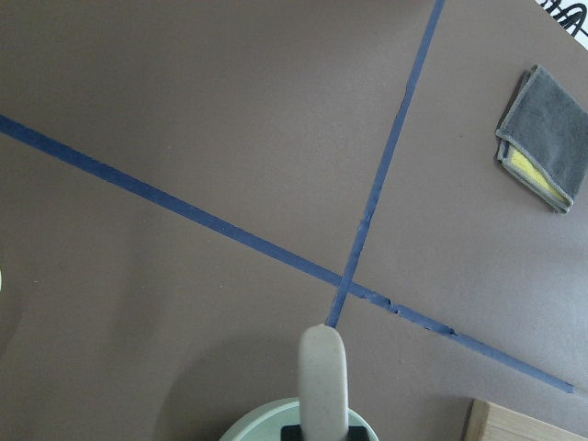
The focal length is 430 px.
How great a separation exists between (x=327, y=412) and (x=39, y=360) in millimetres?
206

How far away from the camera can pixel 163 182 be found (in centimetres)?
30.5

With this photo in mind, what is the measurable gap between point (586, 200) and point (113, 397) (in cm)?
54.4

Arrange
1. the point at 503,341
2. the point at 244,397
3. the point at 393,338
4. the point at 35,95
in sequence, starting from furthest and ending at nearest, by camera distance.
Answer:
the point at 503,341 > the point at 393,338 > the point at 244,397 > the point at 35,95

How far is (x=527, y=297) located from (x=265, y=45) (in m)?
0.370

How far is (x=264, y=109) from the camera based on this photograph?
34.2cm

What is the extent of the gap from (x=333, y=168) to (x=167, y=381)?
210mm

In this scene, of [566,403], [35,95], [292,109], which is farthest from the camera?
[566,403]

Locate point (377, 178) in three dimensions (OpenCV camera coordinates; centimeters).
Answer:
(7.5, -3.9, 38.4)

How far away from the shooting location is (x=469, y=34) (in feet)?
1.467

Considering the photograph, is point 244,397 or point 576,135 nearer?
point 244,397

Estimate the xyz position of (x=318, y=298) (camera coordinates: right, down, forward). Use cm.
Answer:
(2.0, 6.2, 35.0)

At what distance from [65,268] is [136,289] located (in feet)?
0.151

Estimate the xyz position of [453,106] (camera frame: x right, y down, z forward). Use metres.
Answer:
(0.161, -0.117, 0.430)

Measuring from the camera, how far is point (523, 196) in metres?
0.464

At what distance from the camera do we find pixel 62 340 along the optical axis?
0.272 metres

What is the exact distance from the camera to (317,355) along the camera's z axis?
15.9 centimetres

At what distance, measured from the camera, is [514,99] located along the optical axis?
0.467m

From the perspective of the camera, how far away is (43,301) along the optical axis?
0.268 metres

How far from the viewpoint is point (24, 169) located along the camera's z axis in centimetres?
27.0

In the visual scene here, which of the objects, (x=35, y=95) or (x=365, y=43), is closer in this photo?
(x=35, y=95)

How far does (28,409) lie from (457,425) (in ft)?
1.165

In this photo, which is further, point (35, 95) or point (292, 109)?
point (292, 109)
